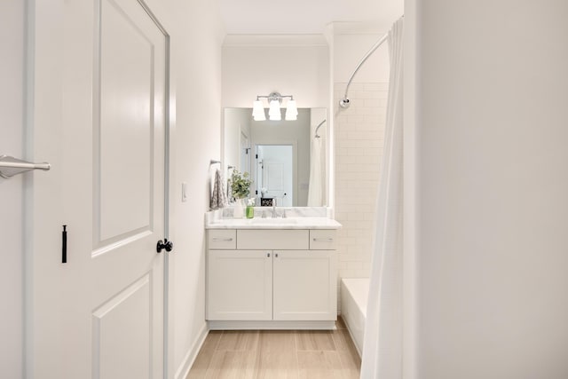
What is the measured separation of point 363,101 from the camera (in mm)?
3186

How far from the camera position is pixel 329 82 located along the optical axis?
3381mm

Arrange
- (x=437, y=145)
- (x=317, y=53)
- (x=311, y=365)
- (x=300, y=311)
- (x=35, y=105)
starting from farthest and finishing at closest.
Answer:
(x=317, y=53) → (x=300, y=311) → (x=311, y=365) → (x=437, y=145) → (x=35, y=105)

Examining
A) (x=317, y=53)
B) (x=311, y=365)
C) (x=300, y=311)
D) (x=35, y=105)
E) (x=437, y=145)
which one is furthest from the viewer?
(x=317, y=53)

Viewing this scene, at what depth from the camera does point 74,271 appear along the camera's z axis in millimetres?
951

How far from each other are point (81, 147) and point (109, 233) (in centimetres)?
33

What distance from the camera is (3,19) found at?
2.26 feet

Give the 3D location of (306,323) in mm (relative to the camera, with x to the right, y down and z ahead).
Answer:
(187, 1106, 2803)

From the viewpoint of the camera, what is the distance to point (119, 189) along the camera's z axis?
1.24 metres

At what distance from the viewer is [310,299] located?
2.75 meters

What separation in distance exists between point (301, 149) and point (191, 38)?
1.59 m

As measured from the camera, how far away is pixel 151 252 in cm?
153

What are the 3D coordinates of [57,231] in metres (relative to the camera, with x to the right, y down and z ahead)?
(-0.58, 0.11, 0.86)

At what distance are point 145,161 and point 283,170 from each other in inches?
80.5

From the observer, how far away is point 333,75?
10.5 ft

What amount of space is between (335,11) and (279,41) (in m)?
0.66

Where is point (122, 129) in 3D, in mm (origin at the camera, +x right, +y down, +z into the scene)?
(-600, -225, 1266)

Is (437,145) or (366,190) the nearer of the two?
(437,145)

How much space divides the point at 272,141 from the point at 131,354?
2433mm

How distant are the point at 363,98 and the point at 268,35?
43.8 inches

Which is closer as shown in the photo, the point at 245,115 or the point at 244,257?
the point at 244,257

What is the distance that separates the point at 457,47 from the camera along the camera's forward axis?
114 centimetres

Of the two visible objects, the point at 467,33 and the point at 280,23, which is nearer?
the point at 467,33
